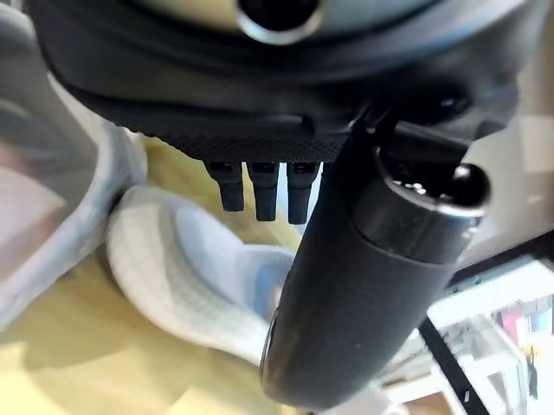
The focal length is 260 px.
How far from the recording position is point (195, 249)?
0.16m

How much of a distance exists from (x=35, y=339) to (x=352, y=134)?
137mm

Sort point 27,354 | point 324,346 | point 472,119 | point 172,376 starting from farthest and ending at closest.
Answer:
point 172,376 → point 27,354 → point 324,346 → point 472,119

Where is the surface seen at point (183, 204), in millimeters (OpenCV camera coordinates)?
(-67, -8, 164)

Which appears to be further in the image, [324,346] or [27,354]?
[27,354]

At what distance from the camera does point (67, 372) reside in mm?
104

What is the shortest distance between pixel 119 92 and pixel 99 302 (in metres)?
0.12

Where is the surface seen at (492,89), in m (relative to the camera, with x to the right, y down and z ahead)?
(0.034, -0.022, 0.045)

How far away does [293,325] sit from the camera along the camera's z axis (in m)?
0.07

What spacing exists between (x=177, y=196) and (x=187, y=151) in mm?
98

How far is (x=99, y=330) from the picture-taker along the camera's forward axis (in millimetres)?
119

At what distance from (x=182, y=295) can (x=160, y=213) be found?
0.05m

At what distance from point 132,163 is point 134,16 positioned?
0.14m

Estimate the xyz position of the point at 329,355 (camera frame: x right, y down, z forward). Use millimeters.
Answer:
(10, 36, 69)

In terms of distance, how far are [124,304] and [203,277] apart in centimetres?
4.0

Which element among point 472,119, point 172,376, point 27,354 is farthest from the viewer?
point 172,376

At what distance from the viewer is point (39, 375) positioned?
96 millimetres

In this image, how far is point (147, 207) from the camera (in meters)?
0.14

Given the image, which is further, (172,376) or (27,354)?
(172,376)

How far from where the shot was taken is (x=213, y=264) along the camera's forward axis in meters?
0.17

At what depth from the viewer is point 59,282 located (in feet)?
0.37

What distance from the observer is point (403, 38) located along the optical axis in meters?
0.04

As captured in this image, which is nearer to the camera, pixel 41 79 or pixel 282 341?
pixel 282 341
